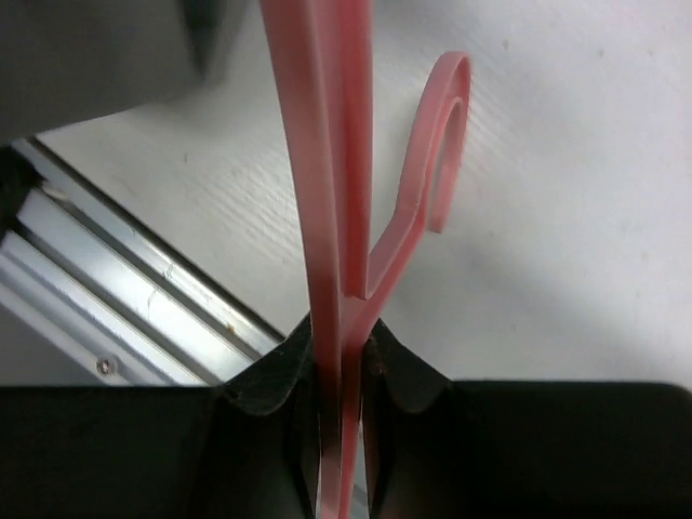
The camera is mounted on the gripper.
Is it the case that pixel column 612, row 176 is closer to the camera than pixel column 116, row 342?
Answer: yes
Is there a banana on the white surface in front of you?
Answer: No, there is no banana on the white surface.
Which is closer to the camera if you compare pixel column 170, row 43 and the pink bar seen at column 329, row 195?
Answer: the pink bar seen at column 329, row 195
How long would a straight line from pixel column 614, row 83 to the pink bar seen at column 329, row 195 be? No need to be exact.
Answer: 18 centimeters
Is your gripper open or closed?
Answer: Closed around an object.
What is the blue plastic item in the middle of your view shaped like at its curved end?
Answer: The plastic item is pink rather than blue, and its curved end is shaped like a hook.
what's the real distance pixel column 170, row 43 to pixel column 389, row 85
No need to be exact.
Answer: 10 centimeters
